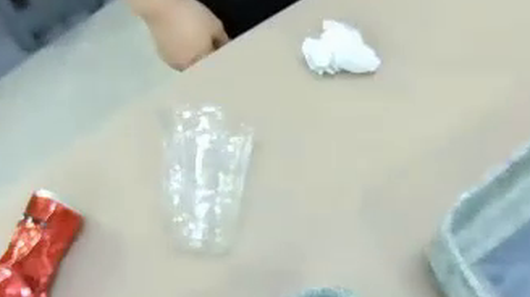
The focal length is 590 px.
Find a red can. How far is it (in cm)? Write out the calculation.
Pixel: (28, 280)
Edge pixels: (6, 247), (57, 272)
Apparent size = √((57 - 6)² + (272 - 247)²) = 57 px
True size ≈ 5.3 cm
Distance = focal length × true size / apparent size = 590 × 5.3 / 57 = 54.9 cm
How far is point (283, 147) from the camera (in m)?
0.527
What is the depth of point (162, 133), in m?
0.571
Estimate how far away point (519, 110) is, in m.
0.473
